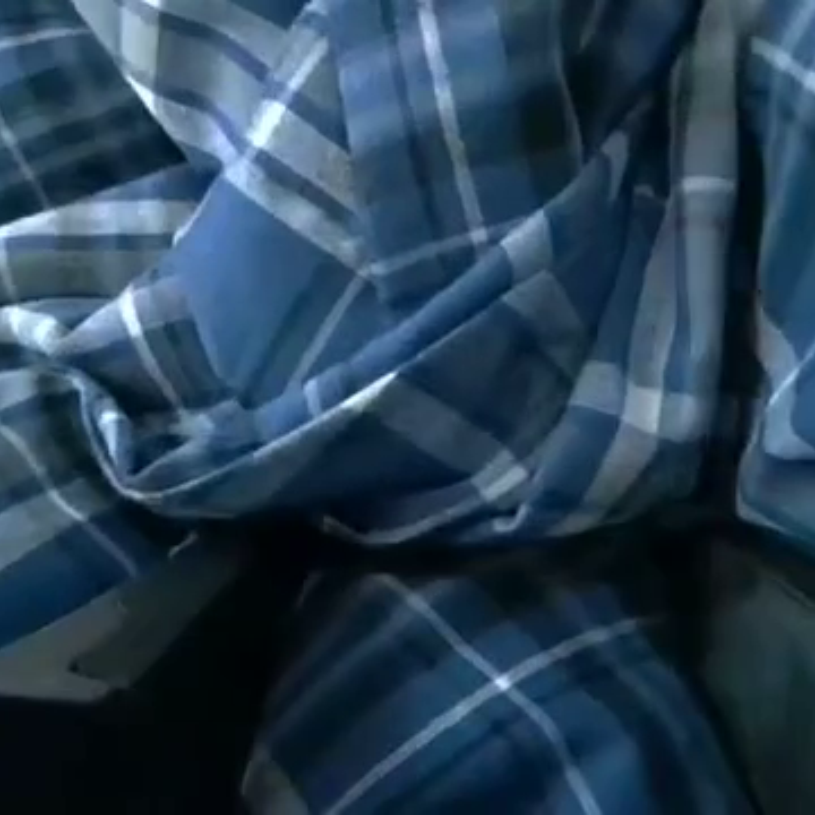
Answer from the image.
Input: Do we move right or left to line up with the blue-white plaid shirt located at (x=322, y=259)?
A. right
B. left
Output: B
